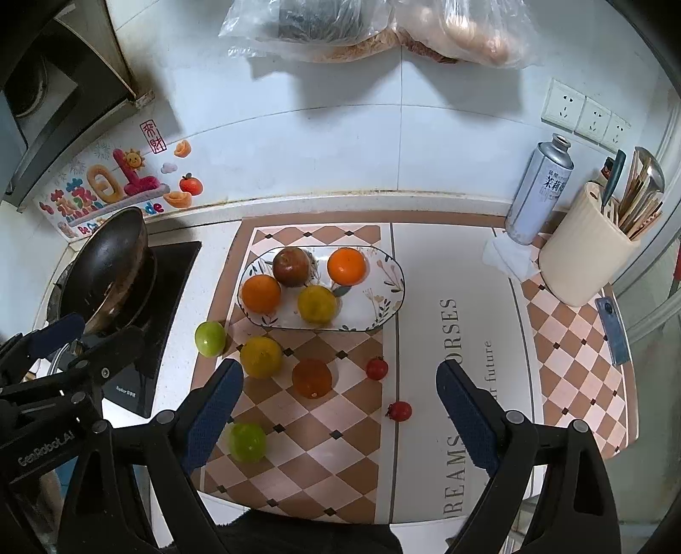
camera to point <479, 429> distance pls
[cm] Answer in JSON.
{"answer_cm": 6.9}
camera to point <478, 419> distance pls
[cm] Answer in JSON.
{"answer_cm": 7.1}
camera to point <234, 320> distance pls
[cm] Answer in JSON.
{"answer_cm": 43.3}
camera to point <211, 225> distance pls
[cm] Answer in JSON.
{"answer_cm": 57.2}
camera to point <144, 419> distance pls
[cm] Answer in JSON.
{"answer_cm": 34.2}
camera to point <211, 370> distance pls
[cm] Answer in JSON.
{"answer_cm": 38.7}
